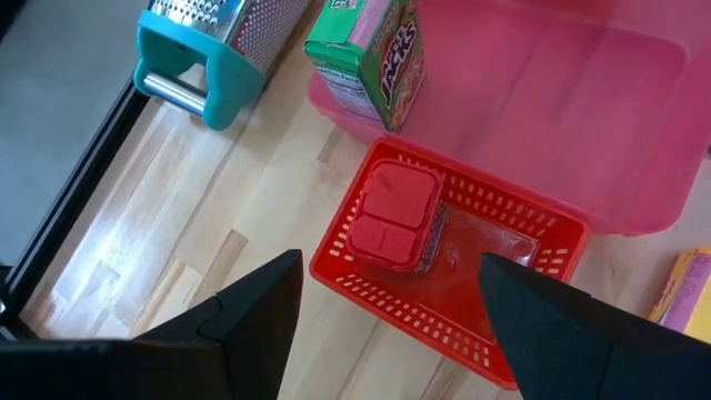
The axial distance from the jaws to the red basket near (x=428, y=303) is 14.1 cm.
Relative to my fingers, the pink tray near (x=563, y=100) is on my right.
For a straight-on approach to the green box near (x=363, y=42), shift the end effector 0.8 cm to the left and 7.2 cm up.
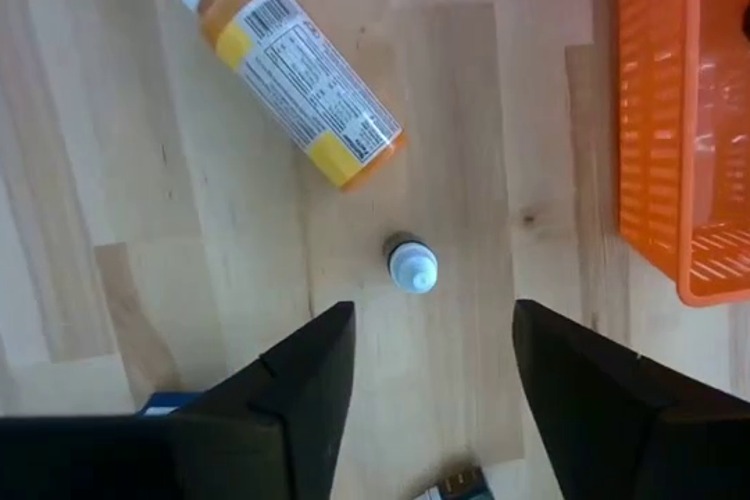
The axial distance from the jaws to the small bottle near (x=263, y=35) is 6.6 cm.
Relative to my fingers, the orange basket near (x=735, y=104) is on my right.
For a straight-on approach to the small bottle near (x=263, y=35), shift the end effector 5.6 cm to the left and 6.9 cm up.
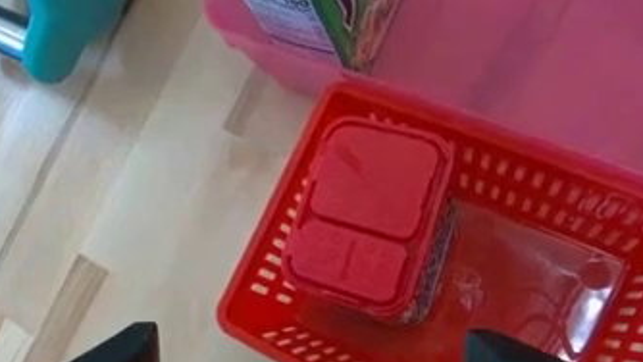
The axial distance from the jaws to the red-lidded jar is 10.6 cm.
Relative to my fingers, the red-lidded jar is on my right.
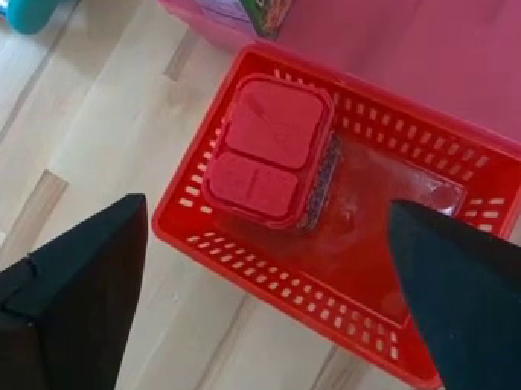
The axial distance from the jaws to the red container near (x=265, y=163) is 10.4 cm.
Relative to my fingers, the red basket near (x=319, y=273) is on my right.
